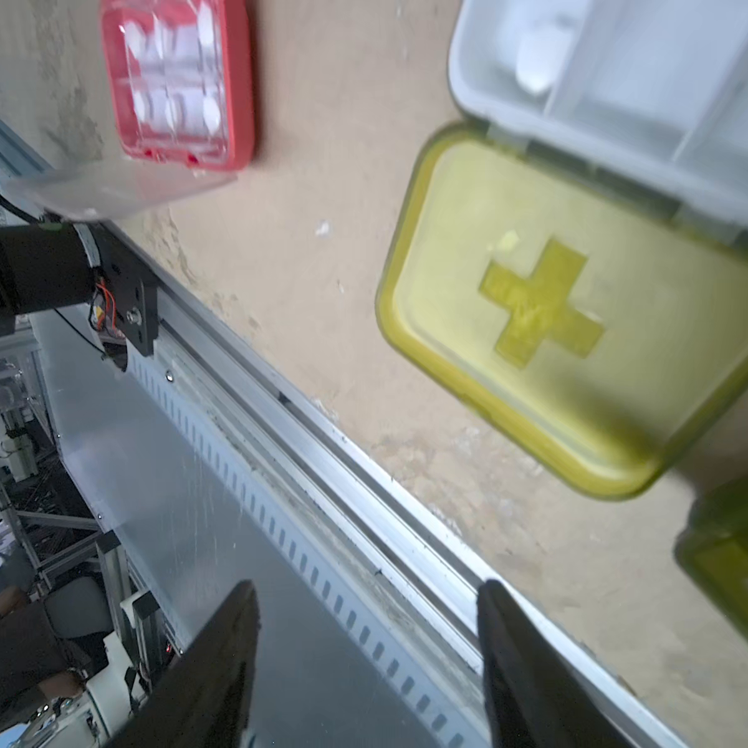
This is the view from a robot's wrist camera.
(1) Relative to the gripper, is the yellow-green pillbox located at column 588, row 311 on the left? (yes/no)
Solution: no
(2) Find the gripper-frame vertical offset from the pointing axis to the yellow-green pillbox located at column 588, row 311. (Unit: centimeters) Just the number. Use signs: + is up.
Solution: 4.8
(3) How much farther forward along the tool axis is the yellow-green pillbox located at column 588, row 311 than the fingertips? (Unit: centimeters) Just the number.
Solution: 5.1
